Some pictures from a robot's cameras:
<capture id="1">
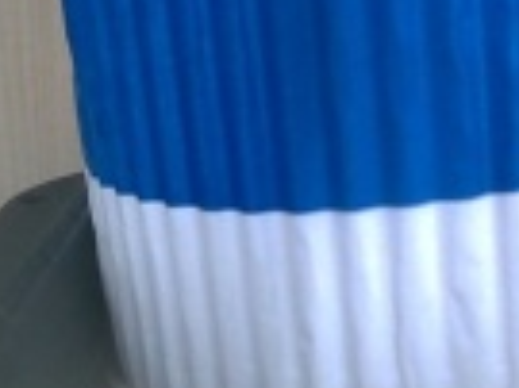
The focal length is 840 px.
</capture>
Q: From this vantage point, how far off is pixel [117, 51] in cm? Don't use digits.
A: Six centimetres.
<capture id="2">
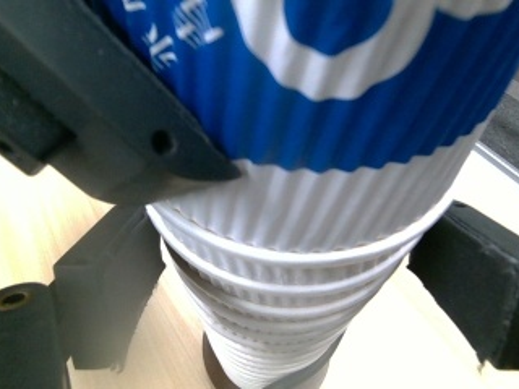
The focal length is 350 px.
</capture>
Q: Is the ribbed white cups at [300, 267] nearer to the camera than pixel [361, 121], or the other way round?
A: Pixel [361, 121].
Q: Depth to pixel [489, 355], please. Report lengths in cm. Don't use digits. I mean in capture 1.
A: Six centimetres.
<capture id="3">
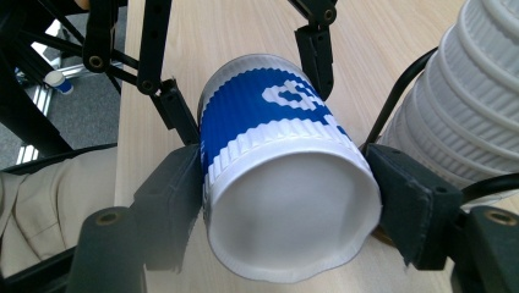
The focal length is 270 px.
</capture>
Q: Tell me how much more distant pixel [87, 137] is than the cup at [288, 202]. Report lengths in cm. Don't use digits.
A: One hundred one centimetres.
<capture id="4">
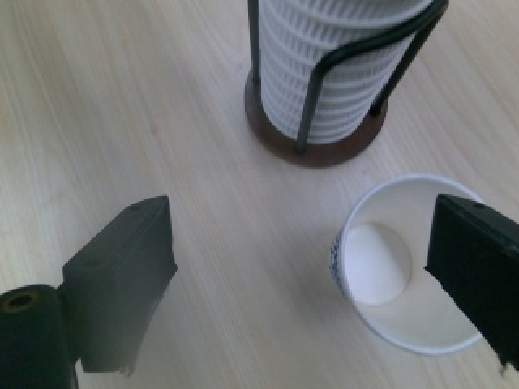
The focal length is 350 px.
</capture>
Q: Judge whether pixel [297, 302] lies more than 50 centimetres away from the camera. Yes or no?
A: No.
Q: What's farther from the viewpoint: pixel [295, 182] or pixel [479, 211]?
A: Pixel [295, 182].
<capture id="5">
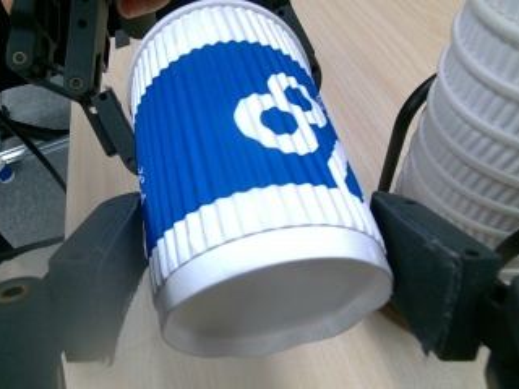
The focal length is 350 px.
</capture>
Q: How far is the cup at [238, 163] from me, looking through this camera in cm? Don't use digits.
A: Seven centimetres.
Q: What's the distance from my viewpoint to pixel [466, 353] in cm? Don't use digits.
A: Eight centimetres.
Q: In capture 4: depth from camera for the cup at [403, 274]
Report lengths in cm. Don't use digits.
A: Twenty-four centimetres.
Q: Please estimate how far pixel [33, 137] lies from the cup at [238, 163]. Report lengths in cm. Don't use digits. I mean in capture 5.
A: One hundred forty-seven centimetres.
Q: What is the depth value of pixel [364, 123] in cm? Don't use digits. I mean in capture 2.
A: Four centimetres.
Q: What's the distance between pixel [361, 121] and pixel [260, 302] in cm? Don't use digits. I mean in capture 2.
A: Five centimetres.
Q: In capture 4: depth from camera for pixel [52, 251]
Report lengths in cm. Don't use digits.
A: Twenty-five centimetres.
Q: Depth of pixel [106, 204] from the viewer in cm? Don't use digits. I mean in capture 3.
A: Thirty-five centimetres.
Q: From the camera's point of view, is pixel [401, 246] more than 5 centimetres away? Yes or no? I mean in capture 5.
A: Yes.
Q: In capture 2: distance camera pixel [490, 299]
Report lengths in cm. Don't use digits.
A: Seven centimetres.
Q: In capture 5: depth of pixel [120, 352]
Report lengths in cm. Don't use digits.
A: Twenty-three centimetres.
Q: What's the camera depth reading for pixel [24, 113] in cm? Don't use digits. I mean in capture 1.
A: Twenty centimetres.
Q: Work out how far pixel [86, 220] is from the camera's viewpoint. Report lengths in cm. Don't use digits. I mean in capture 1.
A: Nine centimetres.
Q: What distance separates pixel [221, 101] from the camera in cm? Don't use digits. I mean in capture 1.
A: Six centimetres.
